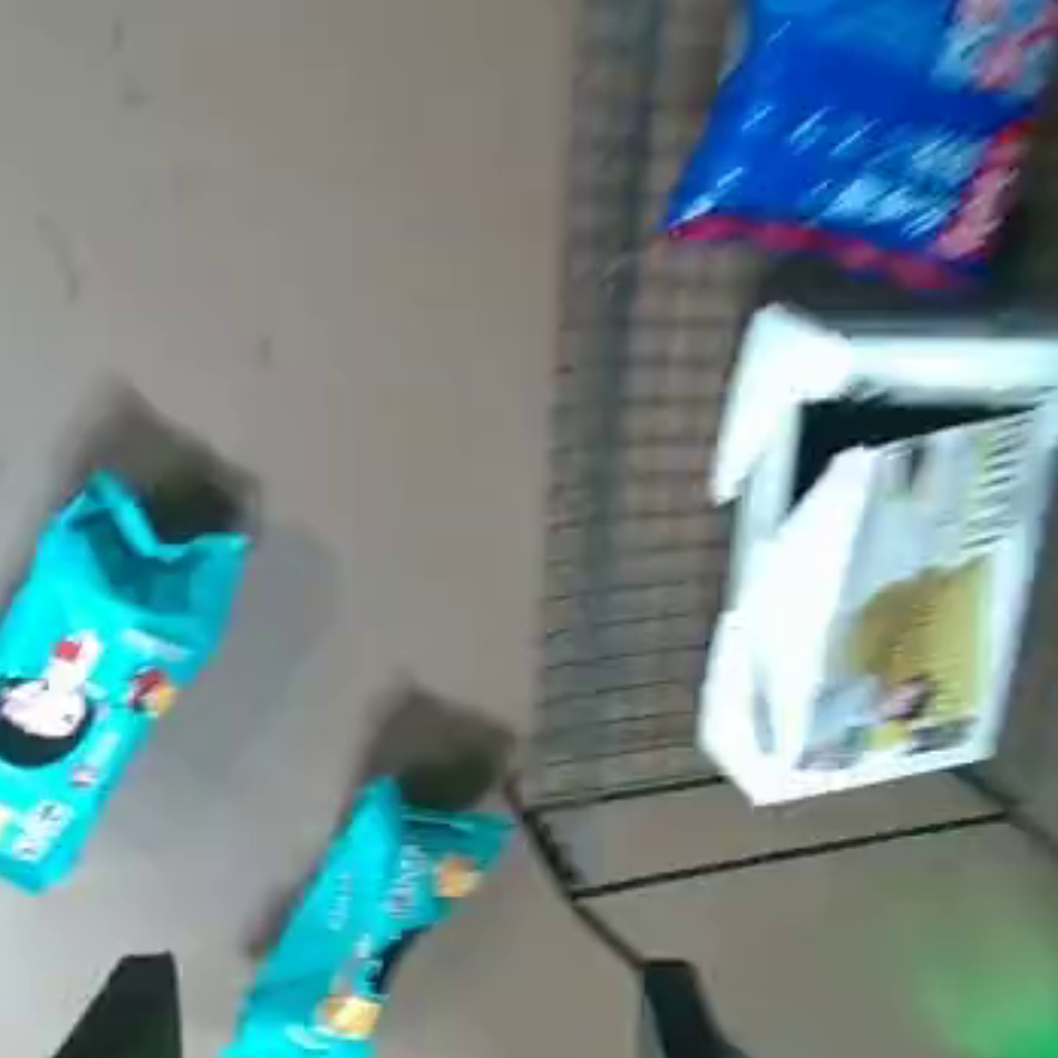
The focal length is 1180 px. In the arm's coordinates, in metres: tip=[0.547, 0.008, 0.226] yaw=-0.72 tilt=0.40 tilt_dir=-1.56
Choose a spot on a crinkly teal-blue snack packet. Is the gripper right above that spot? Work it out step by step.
Crinkly teal-blue snack packet: at (120, 612)
Spot straight below the gripper: (248, 485)
Gap right in the image: about -0.040 m
Gap up in the image: about -0.021 m
Image right, in the arm's axes = (cos(yaw), sin(yaw)) = (cos(-0.72), sin(-0.72)) = (0.752, -0.659)
Image up, in the arm's axes = (-sin(yaw), cos(yaw)) = (0.659, 0.752)
Move = gap right * image right + gap up * image up = -0.040 * (0.752, -0.659) + (-0.021) * (0.659, 0.752) = (-0.044, 0.011) m
New position = tip + move = (0.547, 0.008) + (-0.044, 0.011) = (0.503, 0.019) m
Length of the move = sqrt((-0.044)^2 + 0.011^2) = 0.045 m
Lined up (within 0.02 m)? 0.045 >= 0.02, so no
